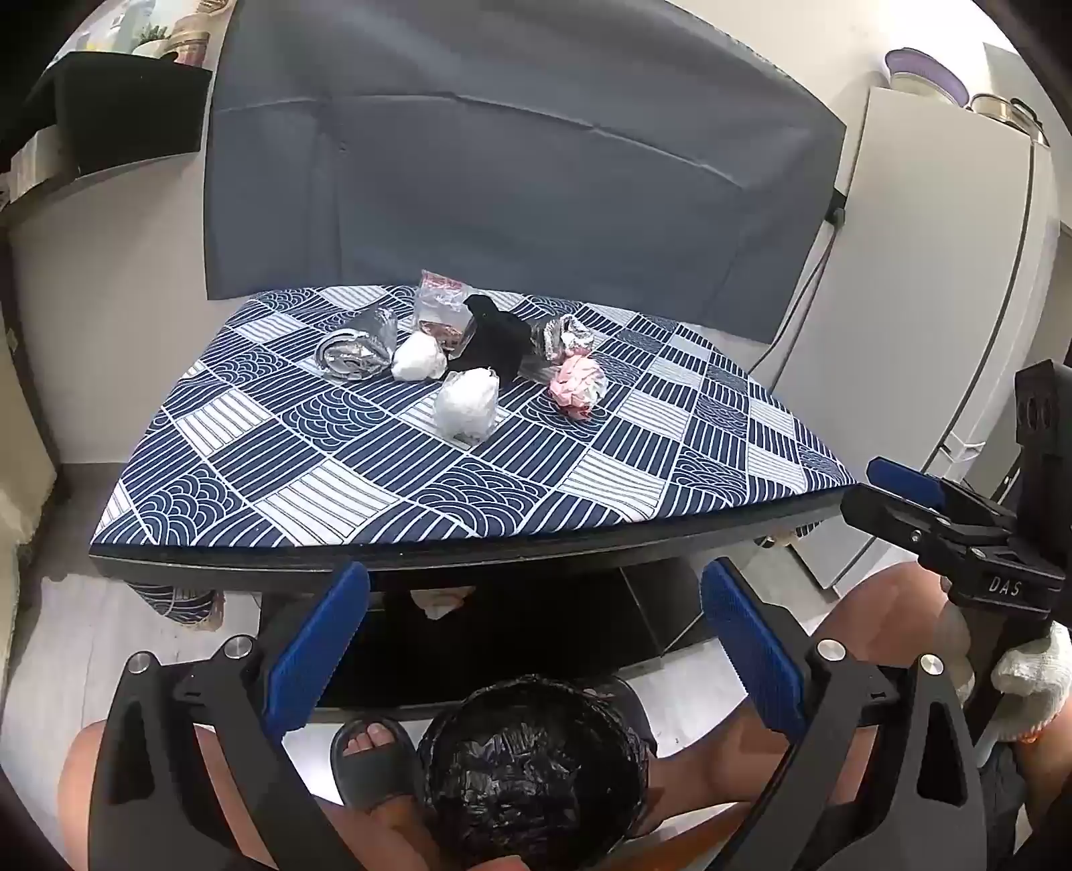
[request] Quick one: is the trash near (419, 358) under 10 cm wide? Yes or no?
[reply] yes
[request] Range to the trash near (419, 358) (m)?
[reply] approx. 0.370 m
